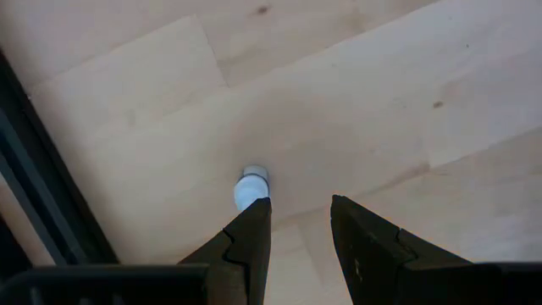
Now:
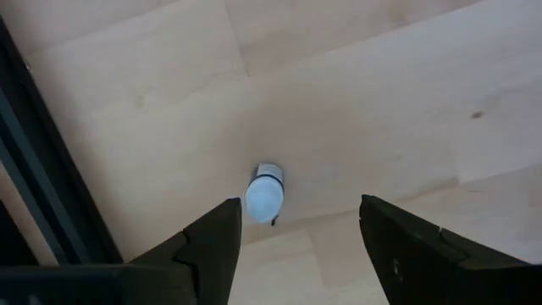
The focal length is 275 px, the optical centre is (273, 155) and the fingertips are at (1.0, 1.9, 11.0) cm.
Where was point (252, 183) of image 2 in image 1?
[237, 182]
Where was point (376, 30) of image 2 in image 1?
[339, 38]
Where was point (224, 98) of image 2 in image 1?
[208, 110]
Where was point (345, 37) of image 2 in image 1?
[313, 46]
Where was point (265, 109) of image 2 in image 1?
[246, 116]
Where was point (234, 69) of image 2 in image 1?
[214, 83]
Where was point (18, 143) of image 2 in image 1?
[21, 163]
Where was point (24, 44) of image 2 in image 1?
[25, 78]
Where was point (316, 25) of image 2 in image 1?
[286, 38]
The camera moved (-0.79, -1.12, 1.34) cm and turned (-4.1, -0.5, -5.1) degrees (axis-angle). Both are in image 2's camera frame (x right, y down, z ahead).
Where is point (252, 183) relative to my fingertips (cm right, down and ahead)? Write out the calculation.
Match in image 1: (237, 182)
Lens distortion: small
With the camera's turn undone = (237, 182) rotated by (4.1, 0.5, 5.1) degrees = (238, 159)
Disparity in y = 159 - 183 = -24 px
Pixels from centre = 159 - 155 = 4 px
Depth = (focal length * move down - pixels from centre * move ahead) / disparity = (275 * (-1.12) - 4 * 1.34) / (-24) = (-308 - 5.36) / (-24) = -313.36 / (-24) = 13.1 cm
Right of the camera = (x - centre x) * depth / focal length = (252 - 273) * 13.1 / 275 = -1.0 cm
Down from the camera = (y - centre y) * depth / focal length = (183 - 155) * 13.1 / 275 = 1.3 cm
From the fingertips = (right, down, depth) - fingertips = (-1.0, 1.3, 13.1) - (1.0, 1.9, 11.0) = (-2.0, -0.6, 2.1) cm
Between the fingers? no
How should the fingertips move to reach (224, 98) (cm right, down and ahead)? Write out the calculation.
Match in image 1: (208, 110)
Lens distortion: small
With the camera's turn undone = (208, 110) rotated by (4.1, 0.5, 5.1) degrees = (215, 84)
Disparity in y = 84 - 98 = -14 px
Pixels from centre = 84 - 155 = -71 px
Depth = (focal length * move down - pixels from centre * move ahead) / disparity = (275 * (-1.12) - (-71) * 1.34) / (-14) = (-308 - (-95.14)) / (-14) = -212.86 / (-14) = 15.2 cm
Right of the camera = (x - centre x) * depth / focal length = (224 - 273) * 15.2 / 275 = -2.7 cm
Down from the camera = (y - centre y) * depth / focal length = (98 - 155) * 15.2 / 275 = -3.2 cm
From the fingertips = (right, down, depth) - fingertips = (-2.7, -3.2, 15.2) - (1.0, 1.9, 11.0) = (-3.7, -5.1, 4.2) cm
Between the fingers? no
